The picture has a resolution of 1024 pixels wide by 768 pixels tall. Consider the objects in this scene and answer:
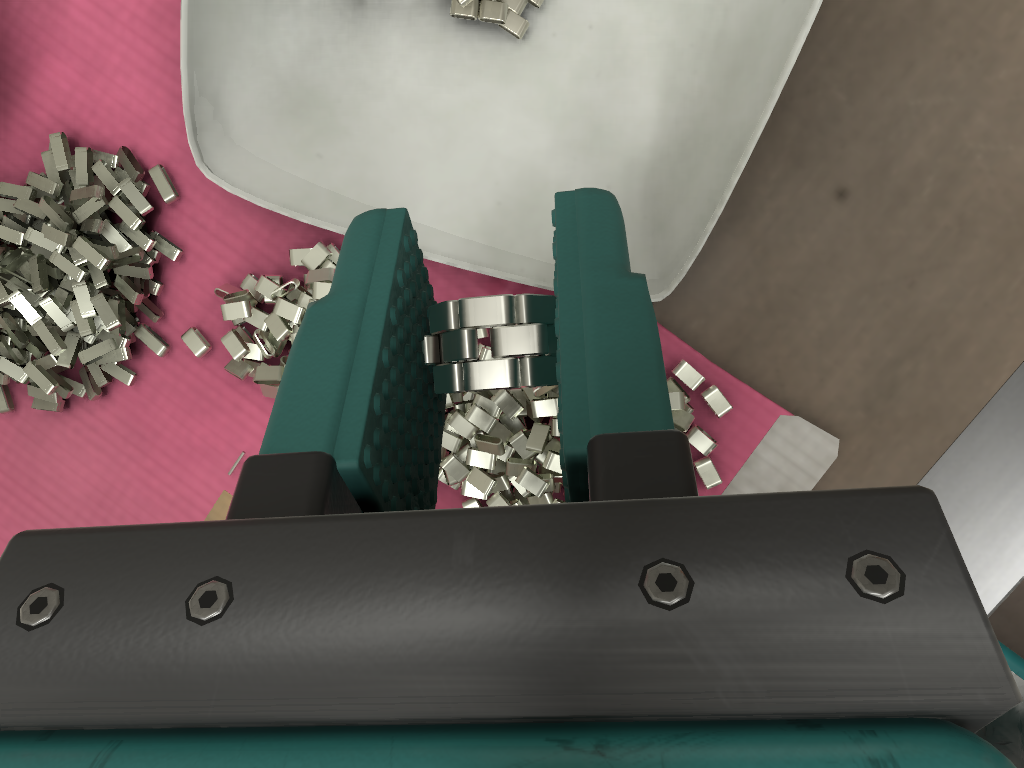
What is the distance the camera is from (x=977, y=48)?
0.198 meters

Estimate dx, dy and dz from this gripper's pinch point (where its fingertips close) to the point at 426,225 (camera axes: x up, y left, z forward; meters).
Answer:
(0.028, 0.022, 0.075)

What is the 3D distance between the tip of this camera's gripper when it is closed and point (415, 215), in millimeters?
86

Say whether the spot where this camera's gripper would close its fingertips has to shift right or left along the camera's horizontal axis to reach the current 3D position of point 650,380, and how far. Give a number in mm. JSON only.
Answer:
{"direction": "right", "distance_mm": 20}

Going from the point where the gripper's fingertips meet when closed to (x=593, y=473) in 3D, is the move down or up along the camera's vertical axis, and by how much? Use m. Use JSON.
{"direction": "down", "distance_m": 0.029}

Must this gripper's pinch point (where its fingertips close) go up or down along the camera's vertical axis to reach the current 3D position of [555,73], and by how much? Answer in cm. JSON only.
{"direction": "up", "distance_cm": 7.5}

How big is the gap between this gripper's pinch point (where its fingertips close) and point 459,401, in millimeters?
87

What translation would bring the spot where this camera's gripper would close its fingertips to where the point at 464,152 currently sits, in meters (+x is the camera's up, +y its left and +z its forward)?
(0.052, 0.012, 0.082)

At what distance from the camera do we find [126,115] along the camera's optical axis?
0.734 feet

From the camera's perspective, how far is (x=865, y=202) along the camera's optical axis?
20.6 cm

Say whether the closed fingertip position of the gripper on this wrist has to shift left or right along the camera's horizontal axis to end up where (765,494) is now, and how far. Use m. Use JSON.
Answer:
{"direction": "right", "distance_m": 0.027}

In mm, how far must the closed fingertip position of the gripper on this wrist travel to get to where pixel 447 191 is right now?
89

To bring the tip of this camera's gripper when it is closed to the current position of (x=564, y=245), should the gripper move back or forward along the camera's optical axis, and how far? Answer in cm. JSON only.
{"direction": "back", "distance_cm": 2.5}

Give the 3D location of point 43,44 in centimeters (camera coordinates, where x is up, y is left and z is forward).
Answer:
(11.0, 15.1, 22.4)

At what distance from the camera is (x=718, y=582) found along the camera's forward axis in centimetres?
6.1

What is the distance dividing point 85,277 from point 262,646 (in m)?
0.200

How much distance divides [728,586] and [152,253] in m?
0.221

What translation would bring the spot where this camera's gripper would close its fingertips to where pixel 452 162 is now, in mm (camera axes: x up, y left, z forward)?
(48, 15, 81)

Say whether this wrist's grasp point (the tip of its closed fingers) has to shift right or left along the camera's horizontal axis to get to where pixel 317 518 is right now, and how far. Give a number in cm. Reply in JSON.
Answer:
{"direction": "left", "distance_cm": 1.7}

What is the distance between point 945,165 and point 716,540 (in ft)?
0.629
